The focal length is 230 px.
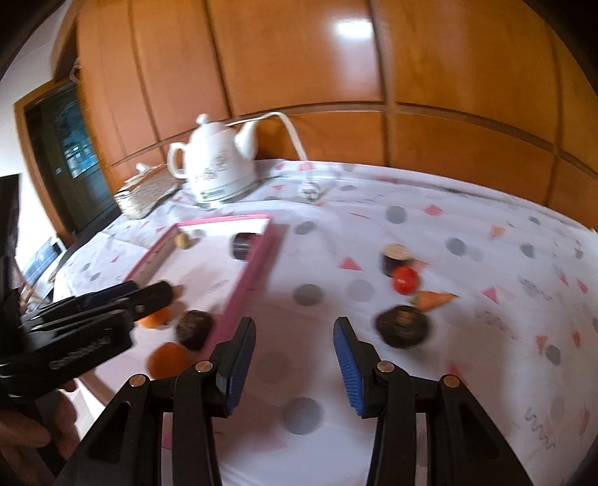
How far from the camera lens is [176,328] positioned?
0.635ft

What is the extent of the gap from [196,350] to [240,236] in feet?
0.461

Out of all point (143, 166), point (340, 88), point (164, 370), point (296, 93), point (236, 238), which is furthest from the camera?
point (143, 166)

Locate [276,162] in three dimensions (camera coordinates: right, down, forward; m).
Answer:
(-0.040, -0.224, 0.492)

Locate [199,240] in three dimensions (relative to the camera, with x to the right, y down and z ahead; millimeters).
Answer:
(-153, -32, 347)

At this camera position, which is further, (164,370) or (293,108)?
(293,108)

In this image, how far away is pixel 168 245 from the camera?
1.113ft

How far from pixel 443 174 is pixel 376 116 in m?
0.173

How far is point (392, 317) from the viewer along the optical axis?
0.174 metres

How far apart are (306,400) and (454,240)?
27.2cm

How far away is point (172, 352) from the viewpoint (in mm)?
162

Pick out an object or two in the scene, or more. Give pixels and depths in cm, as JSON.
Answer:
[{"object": "red tomato", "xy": [406, 279], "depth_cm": 20.7}, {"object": "dark cut cylinder", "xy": [396, 257], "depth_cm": 22.6}]

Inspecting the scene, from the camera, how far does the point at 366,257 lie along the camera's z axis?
0.863ft

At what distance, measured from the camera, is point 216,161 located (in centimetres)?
39.0

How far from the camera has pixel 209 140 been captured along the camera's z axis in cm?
37.8

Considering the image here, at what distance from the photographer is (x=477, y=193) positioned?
12.61 inches

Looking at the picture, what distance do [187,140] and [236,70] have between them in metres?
0.299

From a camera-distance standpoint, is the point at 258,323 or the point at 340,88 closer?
the point at 258,323
